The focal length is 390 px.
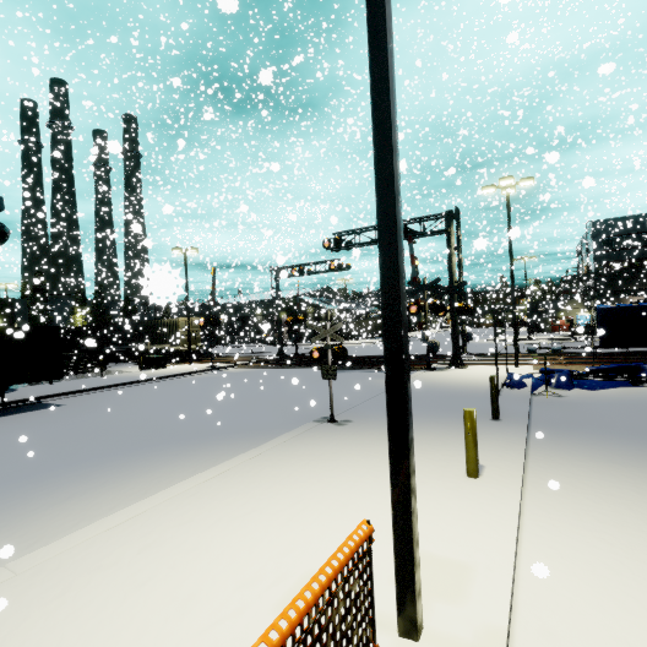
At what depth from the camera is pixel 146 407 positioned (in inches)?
624

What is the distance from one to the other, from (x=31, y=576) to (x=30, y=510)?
296 cm

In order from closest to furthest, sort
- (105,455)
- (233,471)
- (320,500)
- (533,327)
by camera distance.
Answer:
(320,500)
(233,471)
(105,455)
(533,327)

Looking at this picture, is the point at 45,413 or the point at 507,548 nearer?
the point at 507,548

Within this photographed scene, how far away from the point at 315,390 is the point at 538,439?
34.5ft

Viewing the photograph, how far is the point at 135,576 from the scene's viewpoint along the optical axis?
431 centimetres

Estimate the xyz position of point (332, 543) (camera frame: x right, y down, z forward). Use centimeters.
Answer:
(10, 276, 491)

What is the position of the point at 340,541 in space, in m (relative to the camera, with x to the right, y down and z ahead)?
(0.20, 2.76, 4.96)

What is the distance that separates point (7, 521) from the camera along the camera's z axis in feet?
20.5

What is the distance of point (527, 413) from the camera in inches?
446

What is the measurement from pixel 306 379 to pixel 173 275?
21020 mm

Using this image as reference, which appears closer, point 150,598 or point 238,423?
point 150,598

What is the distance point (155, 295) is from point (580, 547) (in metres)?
5.88

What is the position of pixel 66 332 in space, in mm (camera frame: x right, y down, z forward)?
(-29555, 1135, 43447)

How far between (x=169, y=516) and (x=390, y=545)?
10.6ft

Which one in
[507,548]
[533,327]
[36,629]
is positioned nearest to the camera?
[36,629]

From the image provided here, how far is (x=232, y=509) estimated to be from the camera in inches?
233

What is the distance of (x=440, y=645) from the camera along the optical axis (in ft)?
11.0

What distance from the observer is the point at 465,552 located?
4.68 m

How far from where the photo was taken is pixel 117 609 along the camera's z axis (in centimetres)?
379

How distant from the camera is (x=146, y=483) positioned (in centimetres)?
773

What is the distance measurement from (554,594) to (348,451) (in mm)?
4732
